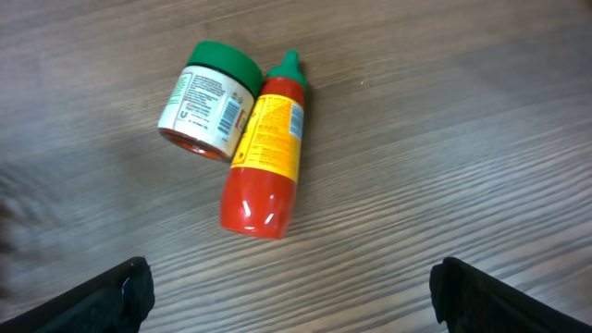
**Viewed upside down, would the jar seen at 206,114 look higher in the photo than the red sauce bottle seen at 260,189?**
No.

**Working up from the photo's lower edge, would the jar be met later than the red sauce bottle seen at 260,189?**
Yes.

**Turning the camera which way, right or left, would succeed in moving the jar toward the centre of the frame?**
Left.

